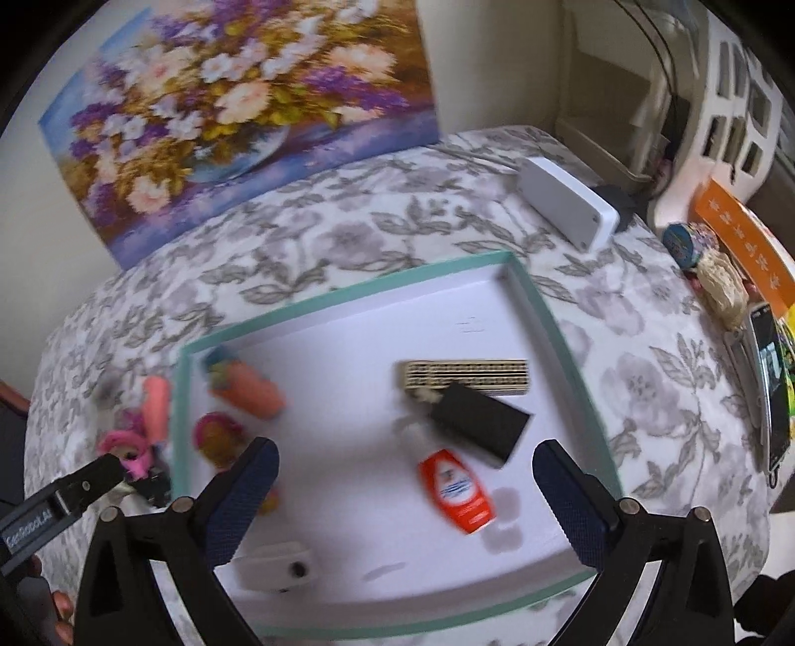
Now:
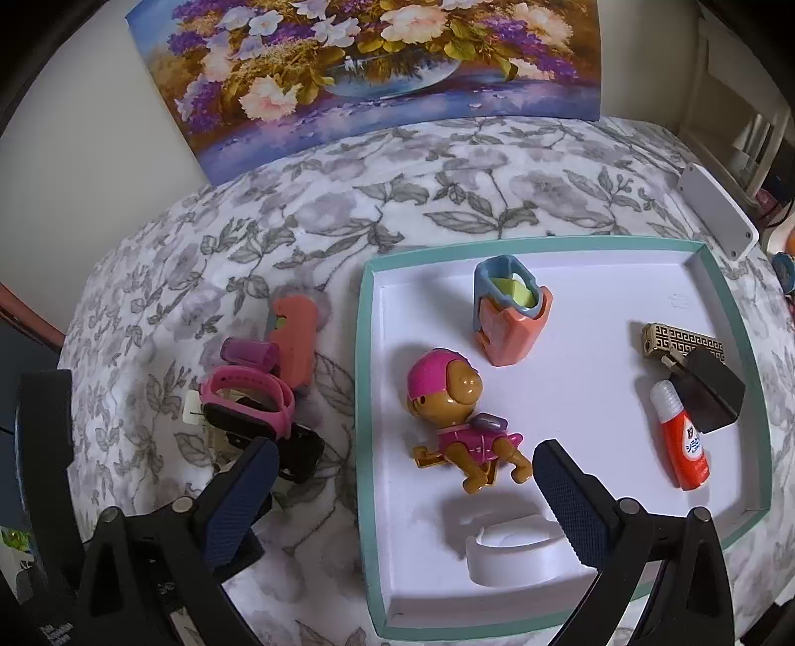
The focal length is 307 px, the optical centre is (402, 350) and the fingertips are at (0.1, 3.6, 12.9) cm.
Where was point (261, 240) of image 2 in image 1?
[143, 329]
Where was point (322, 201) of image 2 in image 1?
[180, 290]
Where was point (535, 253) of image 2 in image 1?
[298, 318]
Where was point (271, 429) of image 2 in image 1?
[131, 472]
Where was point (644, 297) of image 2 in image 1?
[423, 331]
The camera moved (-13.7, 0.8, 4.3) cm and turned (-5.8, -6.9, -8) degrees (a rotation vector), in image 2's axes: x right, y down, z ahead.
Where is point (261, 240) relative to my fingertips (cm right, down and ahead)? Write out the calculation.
Match in image 1: (143, 329)
Lens distortion: too large to triangulate
Depth by eye ≈ 25.4 cm
Right of the camera ≈ -13.3 cm
Down from the camera ≈ -10.3 cm
Offset = (right, down, depth) - fingertips = (-13.3, -10.3, 25.4) - (0.1, 3.6, 12.9) = (-13.4, -13.9, 12.5) cm
Would the fingertips close on that exact spot? no
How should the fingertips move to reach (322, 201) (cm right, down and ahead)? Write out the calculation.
Match in image 1: (180, 290)
Lens distortion: too large to triangulate
Depth by eye ≈ 25.7 cm
Right of the camera ≈ -7.6 cm
Down from the camera ≈ -14.0 cm
Offset = (right, down, depth) - fingertips = (-7.6, -14.0, 25.7) - (0.1, 3.6, 12.9) = (-7.7, -17.6, 12.8) cm
Would the fingertips close on that exact spot? no
